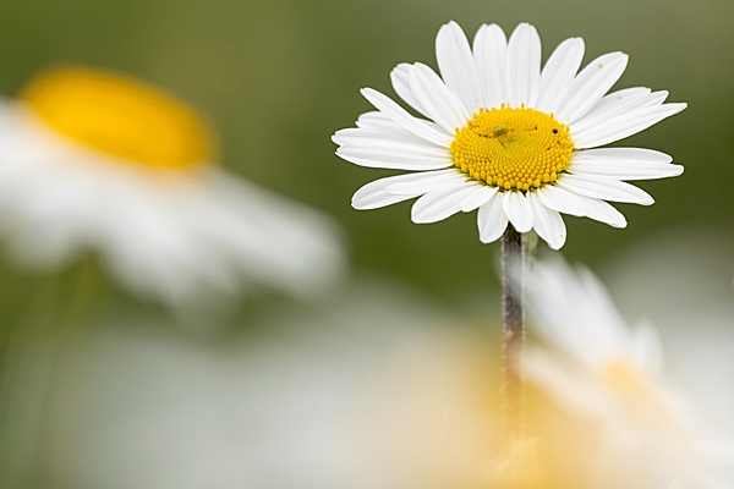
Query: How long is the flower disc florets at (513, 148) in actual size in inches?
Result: 0.6in
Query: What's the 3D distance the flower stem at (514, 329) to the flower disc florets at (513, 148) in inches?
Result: 1.0in
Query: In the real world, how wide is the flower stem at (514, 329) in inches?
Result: 0.1in
